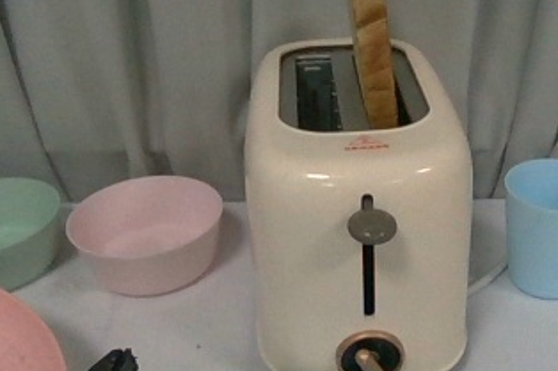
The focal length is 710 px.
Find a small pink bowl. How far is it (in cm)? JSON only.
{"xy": [146, 231], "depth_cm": 59.1}
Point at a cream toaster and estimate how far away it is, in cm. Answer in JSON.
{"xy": [359, 212], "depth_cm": 35.3}
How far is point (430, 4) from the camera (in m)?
0.507
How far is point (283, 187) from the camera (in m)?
0.368
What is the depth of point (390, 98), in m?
0.420
